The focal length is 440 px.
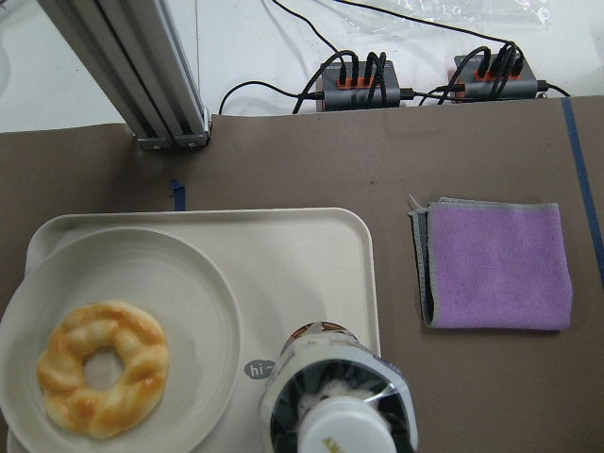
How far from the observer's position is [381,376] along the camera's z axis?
19.1 cm

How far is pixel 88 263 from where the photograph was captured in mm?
381

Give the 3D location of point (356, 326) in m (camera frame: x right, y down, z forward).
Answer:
(0.048, 0.091, 0.391)

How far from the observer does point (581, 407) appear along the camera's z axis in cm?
38.4

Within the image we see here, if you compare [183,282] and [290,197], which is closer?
[183,282]

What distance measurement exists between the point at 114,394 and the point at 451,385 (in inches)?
11.11

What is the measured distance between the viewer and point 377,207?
42.1 cm

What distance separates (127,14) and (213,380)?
0.917 feet

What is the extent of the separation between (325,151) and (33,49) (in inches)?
16.64

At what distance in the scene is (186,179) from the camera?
0.419m

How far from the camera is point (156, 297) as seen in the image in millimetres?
384

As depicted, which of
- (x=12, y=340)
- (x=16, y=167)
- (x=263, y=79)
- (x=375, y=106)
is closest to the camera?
(x=12, y=340)

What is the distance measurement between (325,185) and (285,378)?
0.252m

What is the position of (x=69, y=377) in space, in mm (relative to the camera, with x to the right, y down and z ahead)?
(-185, 121, 345)

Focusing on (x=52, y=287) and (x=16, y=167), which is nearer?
(x=52, y=287)

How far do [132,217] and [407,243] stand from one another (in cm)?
25.7

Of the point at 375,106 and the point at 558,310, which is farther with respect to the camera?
the point at 375,106

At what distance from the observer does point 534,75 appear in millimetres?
577

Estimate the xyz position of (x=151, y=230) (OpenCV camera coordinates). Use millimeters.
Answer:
(-130, 5, 374)

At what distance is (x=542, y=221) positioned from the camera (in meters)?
0.410

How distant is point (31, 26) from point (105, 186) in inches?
12.70

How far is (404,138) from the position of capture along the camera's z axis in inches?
17.33

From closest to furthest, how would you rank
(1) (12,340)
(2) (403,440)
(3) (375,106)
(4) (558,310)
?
(2) (403,440)
(1) (12,340)
(4) (558,310)
(3) (375,106)
